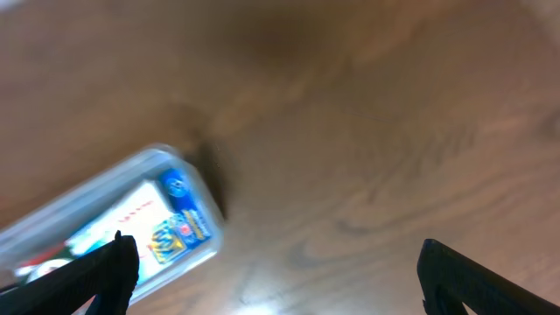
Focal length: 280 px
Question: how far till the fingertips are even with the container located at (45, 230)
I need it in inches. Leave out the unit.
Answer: 7.9

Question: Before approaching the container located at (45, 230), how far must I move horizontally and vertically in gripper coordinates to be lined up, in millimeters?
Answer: left 284, down 154

